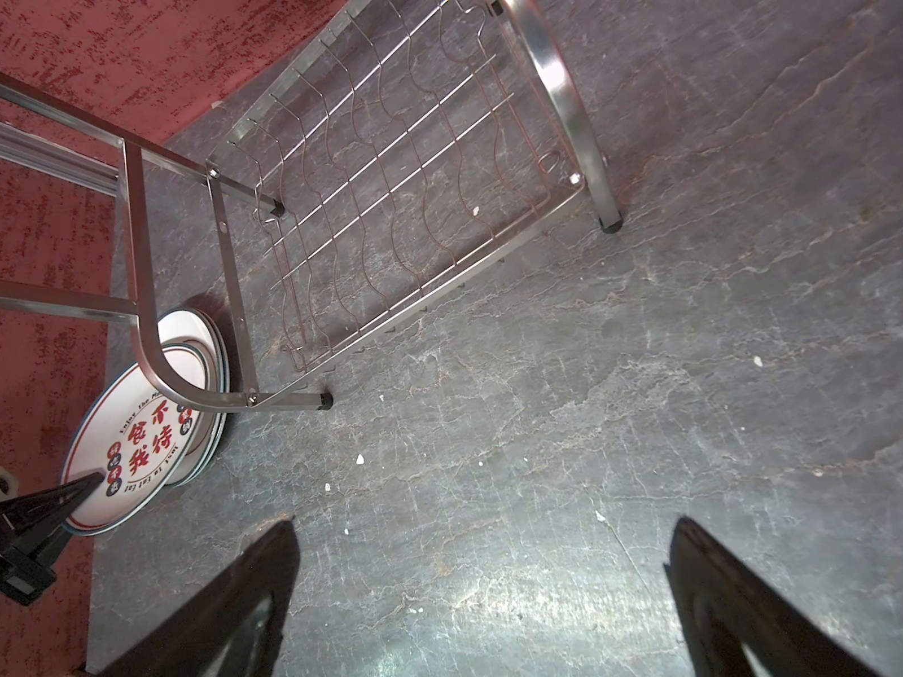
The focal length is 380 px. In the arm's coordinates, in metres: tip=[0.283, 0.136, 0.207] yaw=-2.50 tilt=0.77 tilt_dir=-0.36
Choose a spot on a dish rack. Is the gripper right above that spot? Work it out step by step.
Dish rack: pixel (411, 151)
Spot straight below the gripper: (607, 453)
Offset right in the picture ≈ -0.173 m
Offset up in the picture ≈ 0.260 m
Picture right, in the arm's axes = (cos(yaw), sin(yaw)) = (cos(-2.50), sin(-2.50)) = (-0.801, -0.598)
Picture up, in the arm's axes = (-sin(yaw), cos(yaw)) = (0.598, -0.801)
Move = offset right × picture right + offset up × picture up = -0.173 × (-0.801, -0.598) + 0.260 × (0.598, -0.801) = (0.294, -0.105) m
New position = tip + move = (0.283, 0.136) + (0.294, -0.105) = (0.577, 0.031) m
Length of the move = √(0.294² + (-0.105)²) = 0.312 m
Lined up (within 0.02 m)? 0.312 ≥ 0.02, so no
